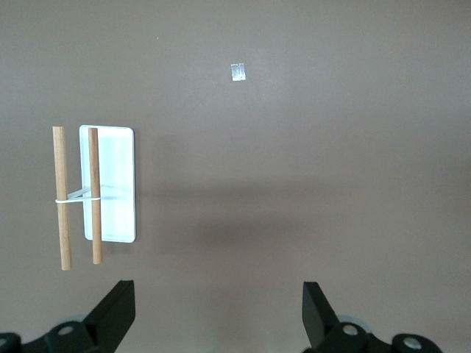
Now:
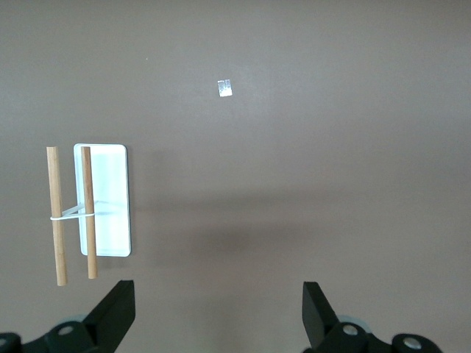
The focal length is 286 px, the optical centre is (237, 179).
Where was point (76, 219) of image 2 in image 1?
[81, 203]
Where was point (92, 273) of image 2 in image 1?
[97, 259]
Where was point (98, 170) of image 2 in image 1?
[104, 153]
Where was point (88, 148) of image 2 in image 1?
[96, 129]
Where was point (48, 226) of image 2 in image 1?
[52, 209]
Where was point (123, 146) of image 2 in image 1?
[130, 129]
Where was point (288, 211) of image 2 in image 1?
[298, 202]
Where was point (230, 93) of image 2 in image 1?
[244, 78]
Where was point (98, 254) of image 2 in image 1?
[103, 239]
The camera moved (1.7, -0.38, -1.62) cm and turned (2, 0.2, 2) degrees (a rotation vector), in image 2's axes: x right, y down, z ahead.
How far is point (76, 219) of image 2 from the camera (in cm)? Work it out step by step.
Same point in image 1: (81, 203)
Lens distortion: small
With the camera's turn undone = (81, 203) rotated by (-2, -0.2, -2) degrees = (80, 219)
Shift in x = 80 - 76 = 4 px, too small to triangulate
Estimated depth ≈ 60.2 cm
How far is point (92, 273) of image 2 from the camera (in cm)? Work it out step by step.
Same point in image 1: (97, 259)
Lens distortion: small
With the camera's turn undone = (97, 259) rotated by (-2, -0.2, -2) degrees = (97, 275)
Shift in x = 97 - 92 = 5 px, too small to triangulate
Estimated depth ≈ 50.8 cm
